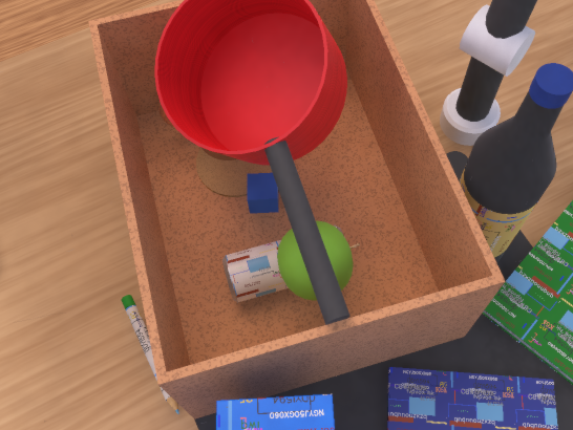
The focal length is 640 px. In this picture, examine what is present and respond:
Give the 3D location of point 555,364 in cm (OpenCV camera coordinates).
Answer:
(28.1, 15.6, 66.4)

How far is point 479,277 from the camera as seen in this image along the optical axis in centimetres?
57.9

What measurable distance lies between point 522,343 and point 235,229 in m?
0.345

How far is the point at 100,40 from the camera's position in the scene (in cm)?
68.0

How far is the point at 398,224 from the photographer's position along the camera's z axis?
75.4cm

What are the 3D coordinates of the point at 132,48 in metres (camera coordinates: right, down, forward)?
(-0.174, -0.188, 0.734)

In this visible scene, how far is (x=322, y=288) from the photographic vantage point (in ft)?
1.737

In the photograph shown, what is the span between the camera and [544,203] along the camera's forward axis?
2.504 feet

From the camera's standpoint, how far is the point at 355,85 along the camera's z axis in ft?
2.753

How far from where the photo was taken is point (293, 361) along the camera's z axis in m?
0.575

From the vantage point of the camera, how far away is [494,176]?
55.8 centimetres

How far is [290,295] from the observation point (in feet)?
2.366

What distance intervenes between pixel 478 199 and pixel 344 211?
0.664ft

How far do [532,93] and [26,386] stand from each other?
0.578 m

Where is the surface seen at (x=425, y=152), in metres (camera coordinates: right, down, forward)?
(0.138, -0.062, 0.633)
